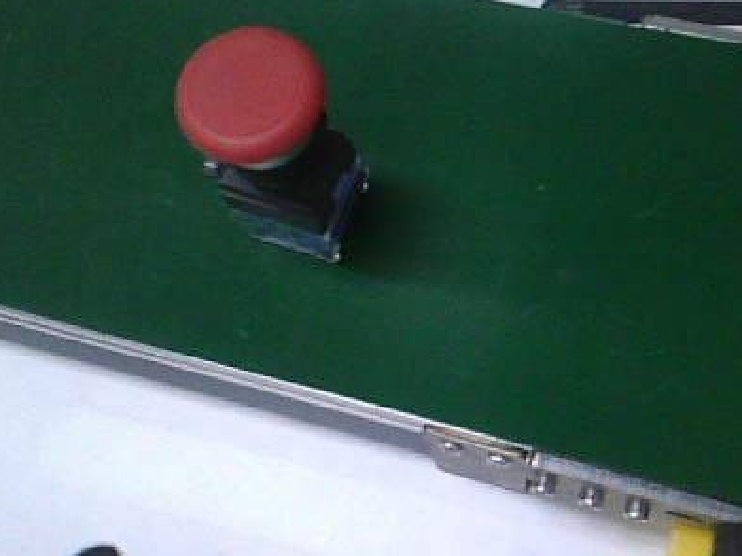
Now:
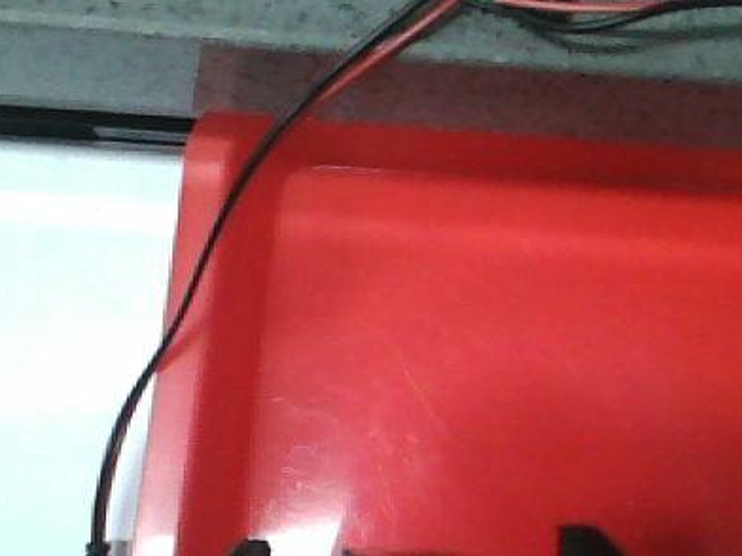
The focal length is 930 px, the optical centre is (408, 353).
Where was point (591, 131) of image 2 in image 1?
out of view
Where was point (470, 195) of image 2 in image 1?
out of view
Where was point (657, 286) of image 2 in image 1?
out of view
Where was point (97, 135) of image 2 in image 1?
out of view
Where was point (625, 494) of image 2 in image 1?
out of view
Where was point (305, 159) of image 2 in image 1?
out of view
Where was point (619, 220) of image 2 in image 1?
out of view
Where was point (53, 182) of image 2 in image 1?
out of view
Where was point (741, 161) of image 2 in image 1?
out of view
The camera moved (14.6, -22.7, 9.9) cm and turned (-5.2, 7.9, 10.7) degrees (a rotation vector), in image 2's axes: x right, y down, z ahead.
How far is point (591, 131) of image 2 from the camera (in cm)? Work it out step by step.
Match in image 1: out of view, so can't triangulate
Depth by eye ≈ 24.1 cm
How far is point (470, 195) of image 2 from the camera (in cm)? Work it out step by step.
Match in image 1: out of view, so can't triangulate
Depth by eye ≈ 29.9 cm
